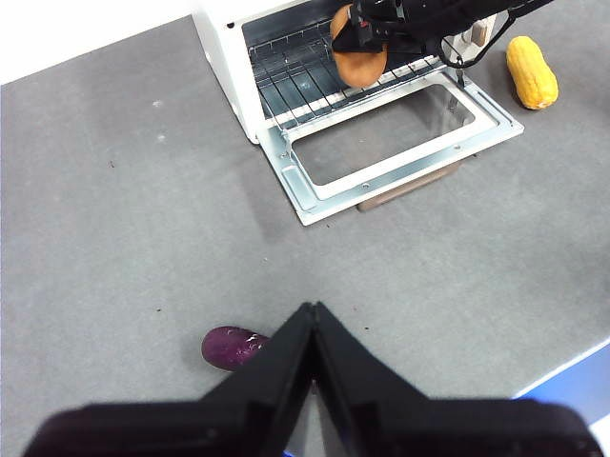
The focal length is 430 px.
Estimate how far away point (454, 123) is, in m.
0.594
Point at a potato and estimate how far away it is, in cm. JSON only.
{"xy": [357, 57], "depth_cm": 51.8}
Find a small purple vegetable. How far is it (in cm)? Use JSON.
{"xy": [233, 346], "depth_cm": 42.2}
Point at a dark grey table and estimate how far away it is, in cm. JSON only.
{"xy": [133, 220], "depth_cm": 56.0}
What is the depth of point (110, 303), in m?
0.502
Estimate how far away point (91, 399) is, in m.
0.448
